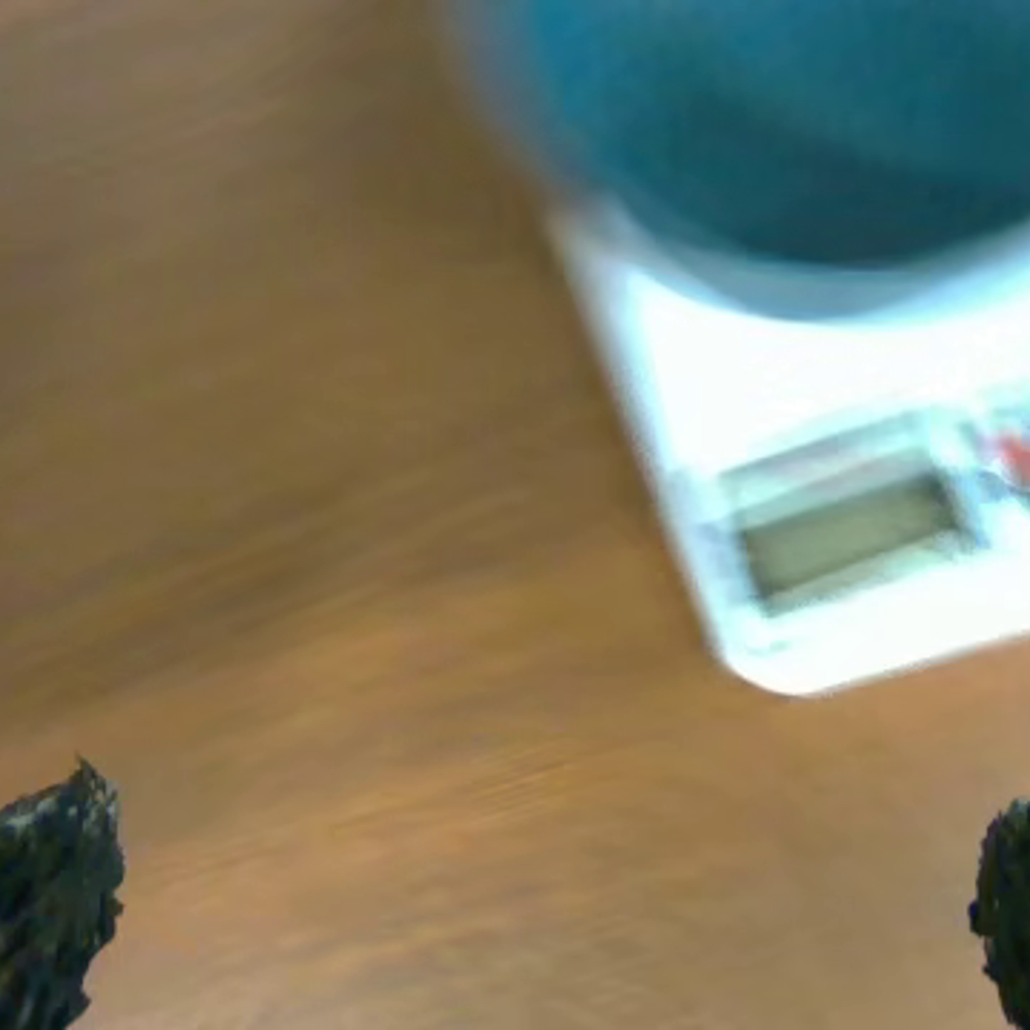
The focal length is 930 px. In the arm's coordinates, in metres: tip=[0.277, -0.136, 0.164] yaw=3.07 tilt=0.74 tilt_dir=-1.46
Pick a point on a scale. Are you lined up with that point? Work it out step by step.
Scale: pixel (974, 444)
Spot straight below the gripper: (660, 798)
Error right in the picture ≈ 0.087 m
Error up in the picture ≈ 0.091 m
Picture right, in the arm's axes = (cos(yaw), sin(yaw)) = (cos(3.07), sin(3.07)) = (-0.997, 0.072)
Picture up, in the arm's axes = (-sin(yaw), cos(yaw)) = (-0.072, -0.997)
Move = error right · picture right + error up · picture up = 0.087 · (-0.997, 0.072) + 0.091 · (-0.072, -0.997) = (-0.093, -0.084) m
Goal = tip + move = (0.277, -0.136) + (-0.093, -0.084) = (0.184, -0.220) m
Length of the move = √((-0.093)² + (-0.084)²) = 0.125 m
Lined up (within 0.02 m)? 0.125 ≥ 0.02, so no
